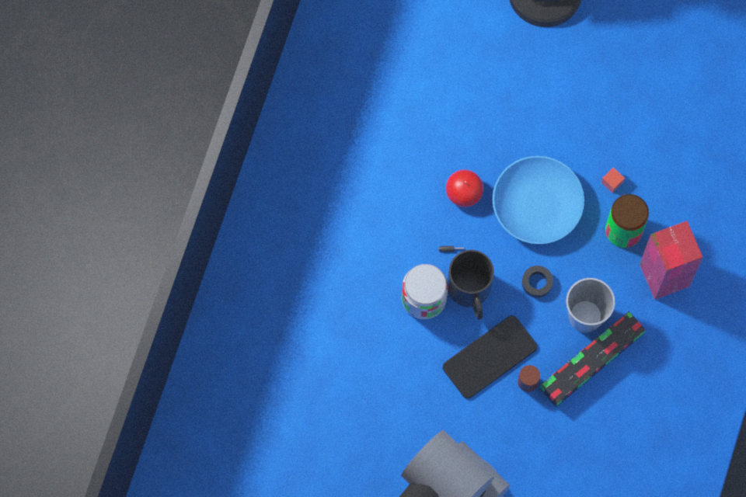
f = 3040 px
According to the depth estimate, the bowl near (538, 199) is 538cm from the camera.
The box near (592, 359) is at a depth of 527cm.
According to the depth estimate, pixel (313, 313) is 533cm from the camera.
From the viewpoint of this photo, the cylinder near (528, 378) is 525cm away.
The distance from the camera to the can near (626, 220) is 525cm.
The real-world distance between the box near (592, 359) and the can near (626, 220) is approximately 25cm.
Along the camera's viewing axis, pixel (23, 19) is 623cm out.
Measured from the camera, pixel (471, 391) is 529cm away.
